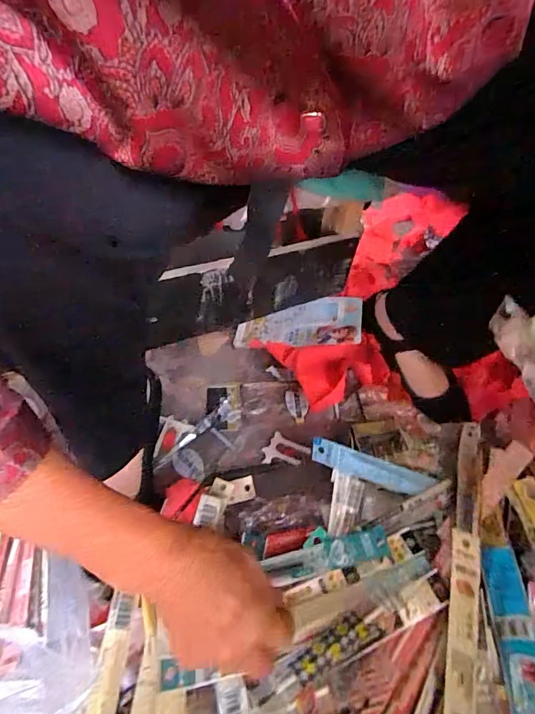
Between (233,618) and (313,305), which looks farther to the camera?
(313,305)

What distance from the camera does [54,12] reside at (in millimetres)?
99

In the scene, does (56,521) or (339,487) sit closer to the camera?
(56,521)

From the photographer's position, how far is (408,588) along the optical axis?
0.381 meters

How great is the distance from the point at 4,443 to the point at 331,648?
0.981 feet

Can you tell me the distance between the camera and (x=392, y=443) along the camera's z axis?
509 millimetres

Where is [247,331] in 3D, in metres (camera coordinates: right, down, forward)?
(-0.030, -0.039, 0.603)

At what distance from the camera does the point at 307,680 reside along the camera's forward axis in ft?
1.099

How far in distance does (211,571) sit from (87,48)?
0.900ft

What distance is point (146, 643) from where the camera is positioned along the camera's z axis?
0.391 meters

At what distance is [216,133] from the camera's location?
15.2 centimetres

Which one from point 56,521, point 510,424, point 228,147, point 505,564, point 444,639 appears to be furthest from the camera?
point 510,424

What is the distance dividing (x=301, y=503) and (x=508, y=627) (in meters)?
0.208

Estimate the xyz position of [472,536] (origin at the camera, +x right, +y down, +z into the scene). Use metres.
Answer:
(0.197, 0.171, 0.408)

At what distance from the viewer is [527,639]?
0.365 metres

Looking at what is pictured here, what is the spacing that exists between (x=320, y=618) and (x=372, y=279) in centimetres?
46.9

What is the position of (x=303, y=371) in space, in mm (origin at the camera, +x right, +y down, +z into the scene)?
(45, 17, 523)

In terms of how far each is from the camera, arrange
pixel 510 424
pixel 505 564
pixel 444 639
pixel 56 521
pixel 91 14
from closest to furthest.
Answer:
pixel 91 14 → pixel 56 521 → pixel 444 639 → pixel 505 564 → pixel 510 424

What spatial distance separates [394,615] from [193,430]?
0.289 meters

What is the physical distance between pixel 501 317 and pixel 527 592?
30.7 centimetres

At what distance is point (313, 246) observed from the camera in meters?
0.495

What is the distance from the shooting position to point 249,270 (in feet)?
1.602

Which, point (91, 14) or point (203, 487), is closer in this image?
point (91, 14)
